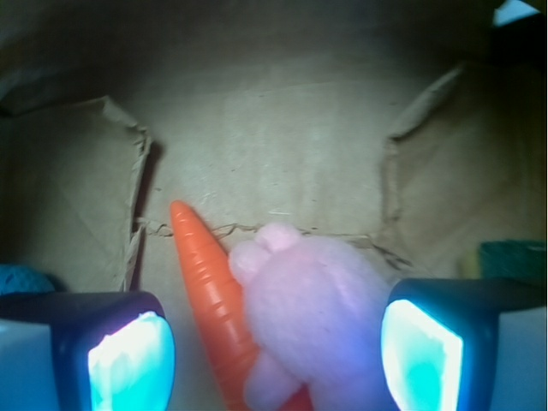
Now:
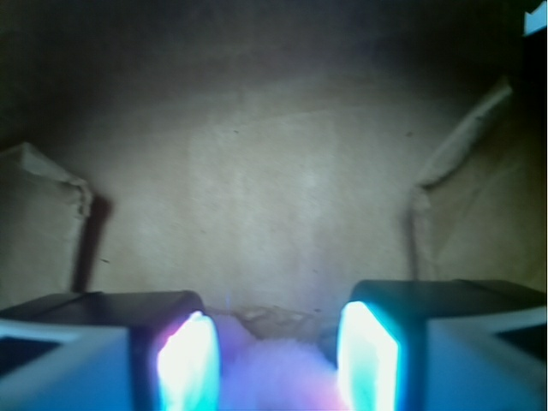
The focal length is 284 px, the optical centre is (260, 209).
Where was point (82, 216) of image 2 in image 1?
[144, 153]
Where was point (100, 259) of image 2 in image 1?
[154, 187]
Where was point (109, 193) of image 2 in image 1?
[161, 139]
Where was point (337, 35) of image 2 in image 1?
[343, 23]
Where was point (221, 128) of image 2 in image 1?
[249, 93]
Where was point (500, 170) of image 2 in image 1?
[457, 133]
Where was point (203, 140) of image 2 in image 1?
[235, 102]
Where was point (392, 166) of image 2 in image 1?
[377, 127]
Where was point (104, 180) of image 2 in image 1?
[157, 129]
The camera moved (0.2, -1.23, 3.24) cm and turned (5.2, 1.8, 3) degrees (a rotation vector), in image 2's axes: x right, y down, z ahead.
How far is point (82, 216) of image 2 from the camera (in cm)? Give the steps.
Same point in image 1: (144, 153)
Lens distortion: small
Corrected for the turn = (144, 153) rotated by (-5.2, -1.8, -3) degrees = (133, 185)
Disparity in x = 133 − 82 = 51 px
Pixels from centre = 133 − 260 = -127 px
Depth = (focal length × move right − pixels from centre × move ahead) ÷ disparity = (284 × 0.2 − (-127) × 3.24) ÷ 51 = (56.8 − (-411.48)) ÷ 51 = 468.28 ÷ 51 = 9.2 cm
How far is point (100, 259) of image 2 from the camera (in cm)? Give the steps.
Same point in image 1: (154, 187)
Lens distortion: small
Corrected for the turn = (154, 187) rotated by (-5.2, -1.8, -3) degrees = (144, 219)
Disparity in x = 144 − 100 = 44 px
Pixels from centre = 144 − 260 = -116 px
Depth = (focal length × move right − pixels from centre × move ahead) ÷ disparity = (284 × 0.2 − (-116) × 3.24) ÷ 44 = (56.8 − (-375.84)) ÷ 44 = 432.64 ÷ 44 = 9.8 cm
